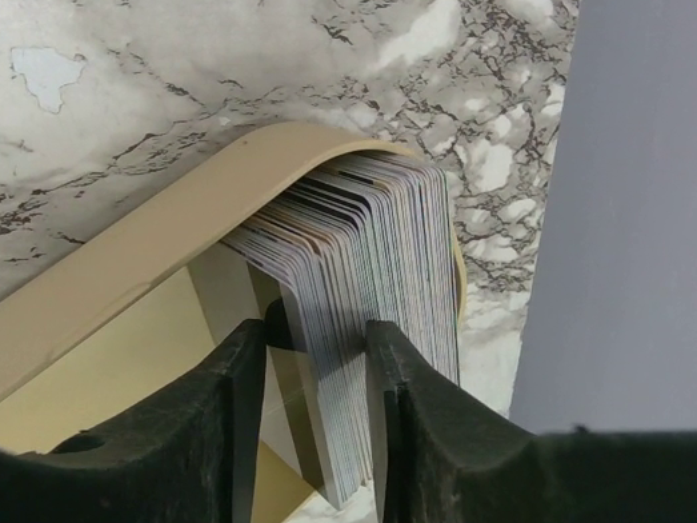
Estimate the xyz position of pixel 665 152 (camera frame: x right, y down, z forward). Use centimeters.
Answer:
(15.0, -5.2, 27.3)

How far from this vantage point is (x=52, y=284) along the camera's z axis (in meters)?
0.138

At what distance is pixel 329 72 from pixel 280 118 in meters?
0.022

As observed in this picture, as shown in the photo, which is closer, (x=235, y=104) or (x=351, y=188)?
(x=351, y=188)

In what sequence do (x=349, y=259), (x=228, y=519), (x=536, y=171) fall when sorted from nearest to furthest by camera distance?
1. (x=228, y=519)
2. (x=349, y=259)
3. (x=536, y=171)

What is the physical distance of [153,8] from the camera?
147 millimetres

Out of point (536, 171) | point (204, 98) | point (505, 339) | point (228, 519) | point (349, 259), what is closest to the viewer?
point (228, 519)

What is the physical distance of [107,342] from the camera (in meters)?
0.169

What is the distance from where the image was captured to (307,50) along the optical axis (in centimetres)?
17.7

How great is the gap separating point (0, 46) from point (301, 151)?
0.239 ft

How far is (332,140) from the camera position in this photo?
148mm

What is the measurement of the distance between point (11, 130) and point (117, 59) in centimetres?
3.1

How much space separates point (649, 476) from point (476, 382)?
28.4 cm

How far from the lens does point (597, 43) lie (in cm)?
28.3

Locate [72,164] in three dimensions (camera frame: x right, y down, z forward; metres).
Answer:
(-0.072, -0.025, 0.148)

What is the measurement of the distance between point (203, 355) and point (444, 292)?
8.2 cm

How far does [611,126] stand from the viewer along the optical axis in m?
0.290

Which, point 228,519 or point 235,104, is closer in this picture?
point 228,519

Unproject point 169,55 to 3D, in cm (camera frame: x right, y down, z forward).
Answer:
(-4.8, -5.5, 15.3)

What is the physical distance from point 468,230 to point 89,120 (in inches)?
6.47

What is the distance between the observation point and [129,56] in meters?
0.148

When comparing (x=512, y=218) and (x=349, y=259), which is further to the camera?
(x=512, y=218)

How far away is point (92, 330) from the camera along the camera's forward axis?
0.398ft
